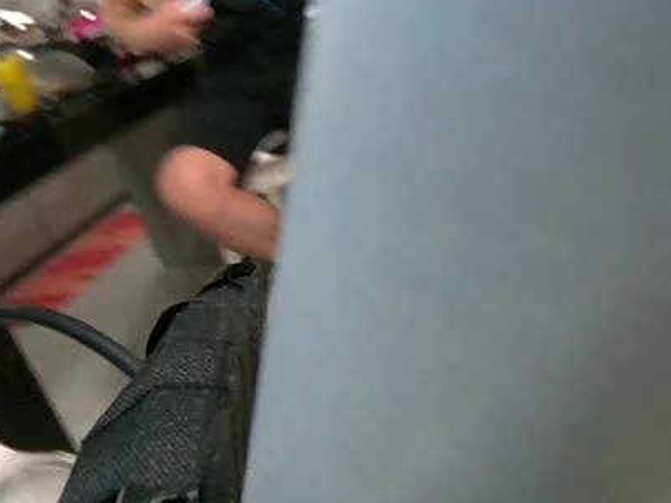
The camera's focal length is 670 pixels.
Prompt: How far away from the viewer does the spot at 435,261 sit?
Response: ~0.069 metres

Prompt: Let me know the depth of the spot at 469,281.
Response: ~0.068 metres

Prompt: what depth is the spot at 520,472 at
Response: ~0.072 metres

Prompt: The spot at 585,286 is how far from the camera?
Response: ~0.066 metres

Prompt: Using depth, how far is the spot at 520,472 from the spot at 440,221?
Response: ~0.028 metres

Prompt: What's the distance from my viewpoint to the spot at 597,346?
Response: ~0.068 metres

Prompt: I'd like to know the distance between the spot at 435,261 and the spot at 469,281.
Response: ~0.004 metres

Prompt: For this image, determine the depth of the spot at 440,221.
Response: ~0.068 metres

